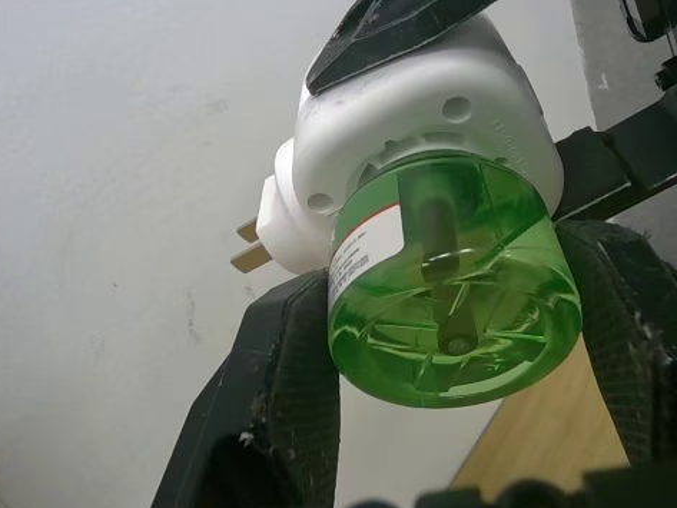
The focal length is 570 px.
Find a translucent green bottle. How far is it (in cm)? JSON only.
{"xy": [454, 304], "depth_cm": 8.8}
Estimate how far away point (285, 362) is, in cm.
7.3
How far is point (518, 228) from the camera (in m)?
0.089
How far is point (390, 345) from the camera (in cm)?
9.0
